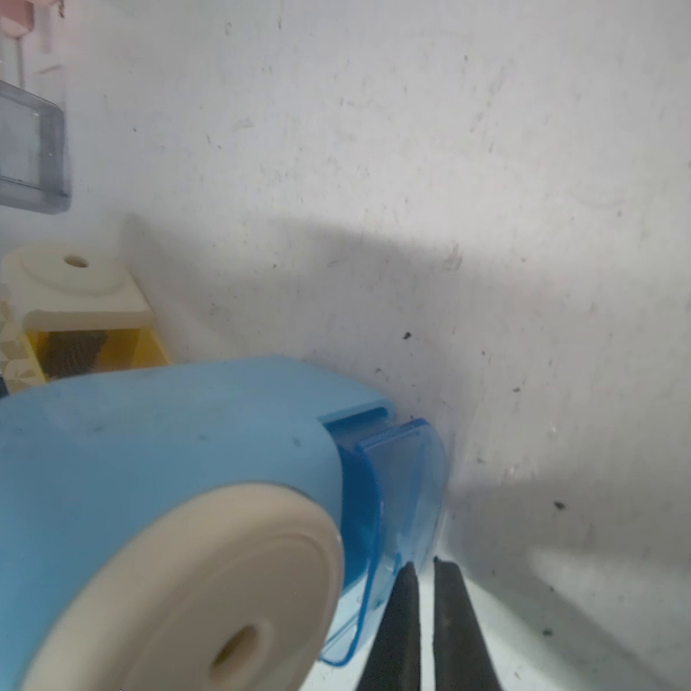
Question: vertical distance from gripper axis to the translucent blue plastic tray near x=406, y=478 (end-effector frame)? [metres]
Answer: 0.019 m up.

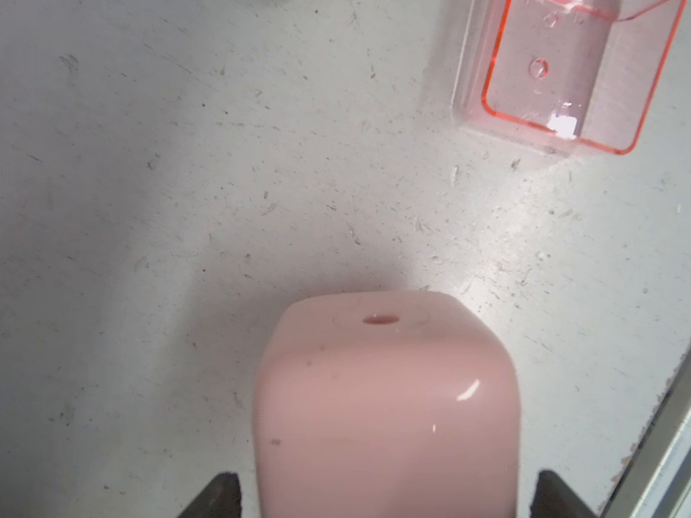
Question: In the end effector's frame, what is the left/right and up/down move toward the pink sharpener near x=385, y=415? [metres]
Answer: 0.004 m right / 0.026 m up.

